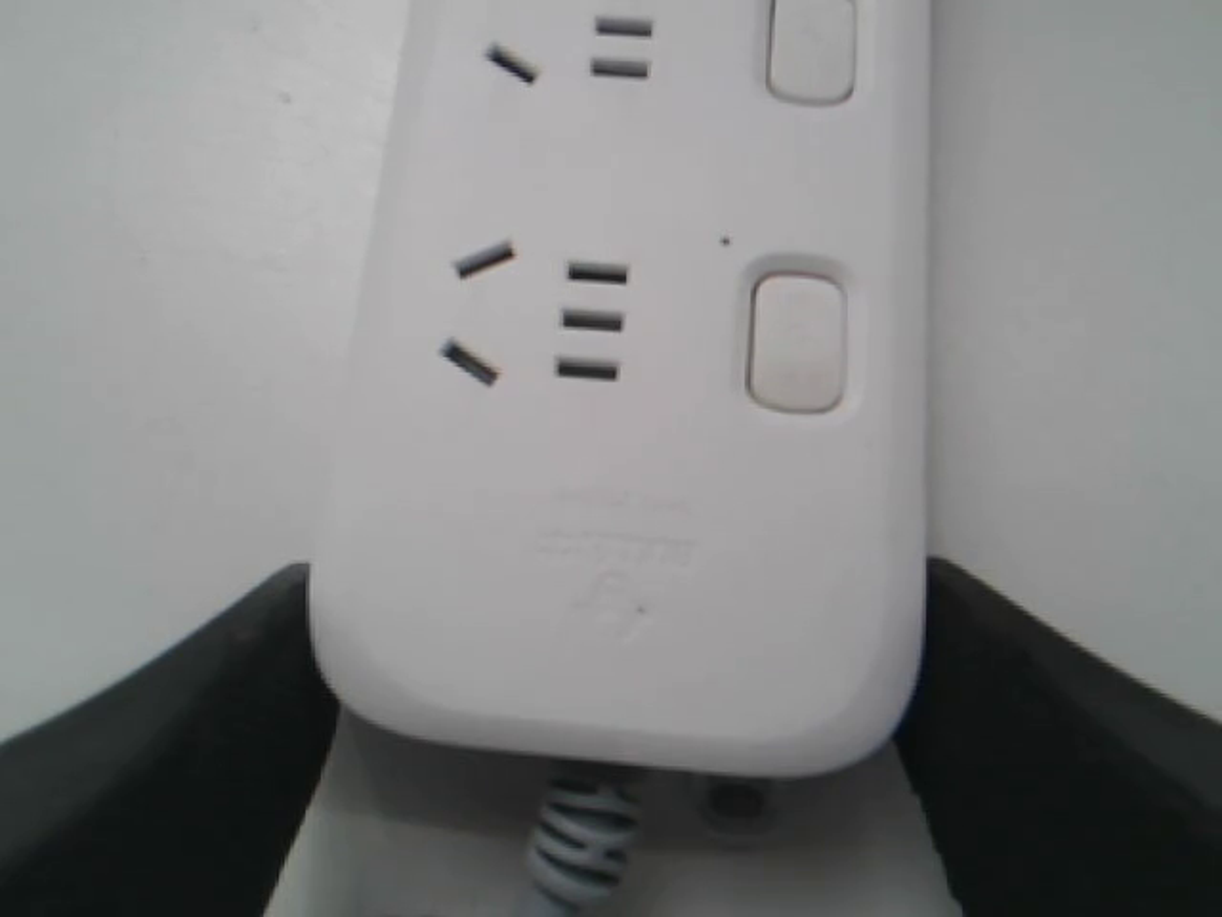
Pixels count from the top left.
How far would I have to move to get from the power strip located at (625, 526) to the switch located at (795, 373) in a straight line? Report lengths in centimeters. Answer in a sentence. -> The 3D distance between the power strip located at (625, 526) and the switch located at (795, 373) comes to 2.8cm.
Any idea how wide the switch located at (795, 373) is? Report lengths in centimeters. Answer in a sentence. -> Measured across, the switch located at (795, 373) comes to 1.2cm.
